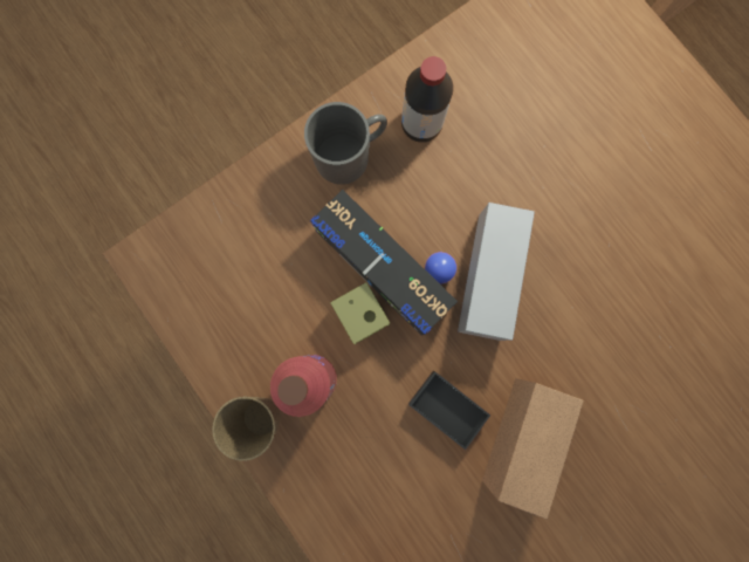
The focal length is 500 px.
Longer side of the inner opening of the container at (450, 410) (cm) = 8.7
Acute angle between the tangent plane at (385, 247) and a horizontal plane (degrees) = 0
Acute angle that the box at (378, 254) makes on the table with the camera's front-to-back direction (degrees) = 45
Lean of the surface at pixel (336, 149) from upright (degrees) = 90
